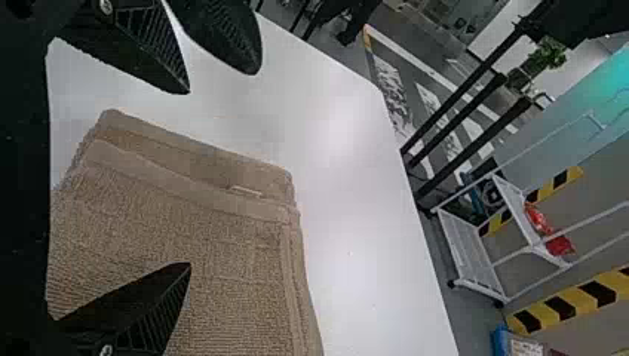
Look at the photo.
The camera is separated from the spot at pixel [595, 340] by 181.5 cm.
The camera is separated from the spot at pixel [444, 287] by 178.4 cm.
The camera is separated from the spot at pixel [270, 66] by 53.7 cm.
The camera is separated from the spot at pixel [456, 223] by 216.7 cm.
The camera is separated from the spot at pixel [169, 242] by 24.3 cm.
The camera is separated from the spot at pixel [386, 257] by 38.2 cm.
